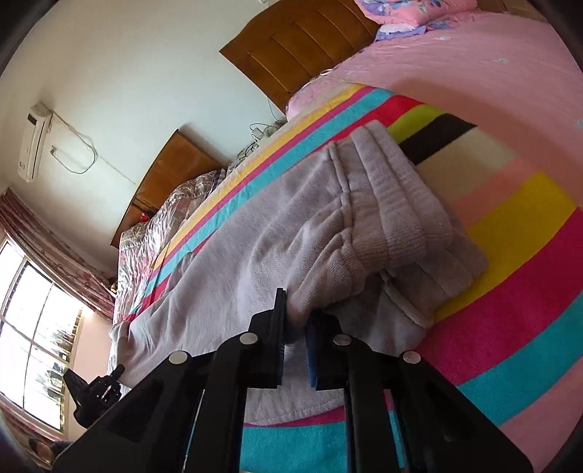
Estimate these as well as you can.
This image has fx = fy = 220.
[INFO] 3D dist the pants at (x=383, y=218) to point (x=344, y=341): 6.6 cm.
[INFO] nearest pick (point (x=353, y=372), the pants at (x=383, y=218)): Point (x=353, y=372).
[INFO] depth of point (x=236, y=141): 152.5 cm.
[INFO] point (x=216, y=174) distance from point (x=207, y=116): 44.0 cm.
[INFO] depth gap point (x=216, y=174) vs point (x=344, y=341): 145.2 cm.
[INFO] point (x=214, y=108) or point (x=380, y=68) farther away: Point (x=214, y=108).
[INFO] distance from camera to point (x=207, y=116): 135.4 cm.
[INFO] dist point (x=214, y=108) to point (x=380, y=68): 118.0 cm.
